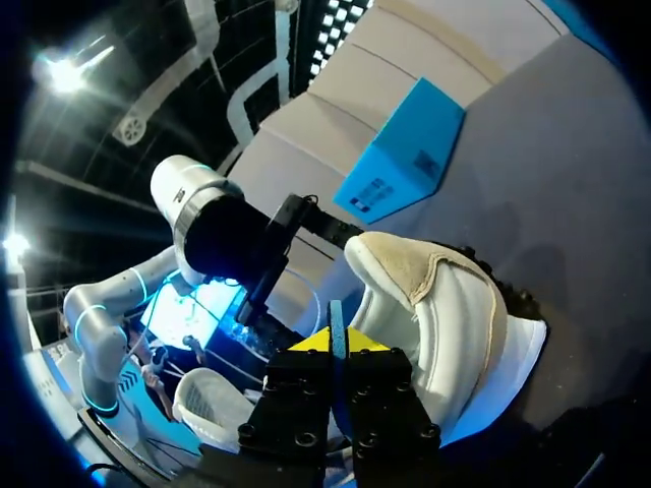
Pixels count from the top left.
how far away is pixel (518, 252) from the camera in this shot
5.1 inches
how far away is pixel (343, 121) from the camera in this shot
76.5 inches
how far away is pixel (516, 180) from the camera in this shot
6.4 inches
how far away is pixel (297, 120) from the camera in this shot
69.7 inches
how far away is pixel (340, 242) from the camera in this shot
6.9 inches
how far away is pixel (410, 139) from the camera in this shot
13.3 inches
